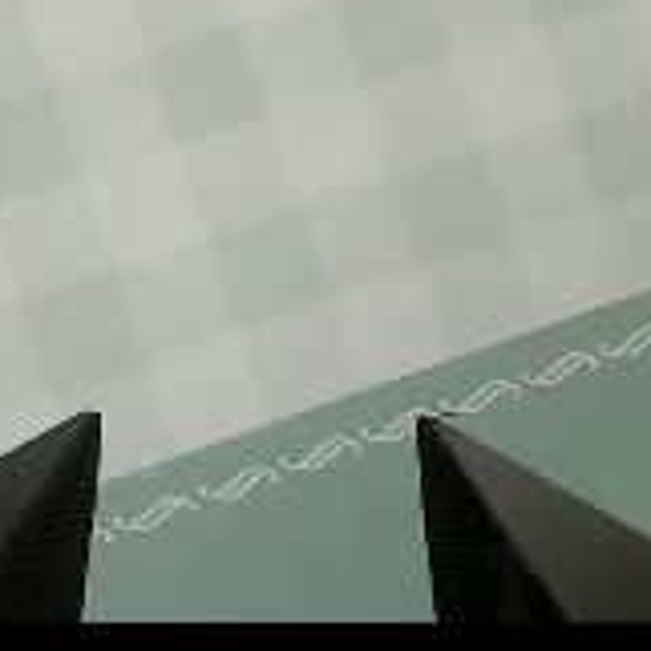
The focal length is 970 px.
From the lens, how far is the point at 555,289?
39.9cm

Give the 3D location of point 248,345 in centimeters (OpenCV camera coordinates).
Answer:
(-3.0, 0.8, 38.1)

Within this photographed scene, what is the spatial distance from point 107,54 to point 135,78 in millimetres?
14

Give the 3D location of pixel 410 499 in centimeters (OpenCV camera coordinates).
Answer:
(3.4, 6.9, 39.0)

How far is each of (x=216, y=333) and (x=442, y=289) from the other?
0.092 m

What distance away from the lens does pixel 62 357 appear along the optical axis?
0.370 metres

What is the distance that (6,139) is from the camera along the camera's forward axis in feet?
1.199

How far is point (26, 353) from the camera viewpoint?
368 millimetres

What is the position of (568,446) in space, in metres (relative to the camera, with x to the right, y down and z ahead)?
(0.098, 0.049, 0.400)

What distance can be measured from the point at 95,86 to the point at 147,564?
0.186 meters

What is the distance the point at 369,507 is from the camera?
38.8 cm

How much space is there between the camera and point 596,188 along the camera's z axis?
40.1 cm

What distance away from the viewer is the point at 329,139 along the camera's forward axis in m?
0.384

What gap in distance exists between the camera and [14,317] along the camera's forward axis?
14.44 inches

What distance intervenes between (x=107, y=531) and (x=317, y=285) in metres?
0.126

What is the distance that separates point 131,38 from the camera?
1.221 ft

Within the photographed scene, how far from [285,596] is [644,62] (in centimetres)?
26.1

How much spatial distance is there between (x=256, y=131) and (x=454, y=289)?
3.97 inches
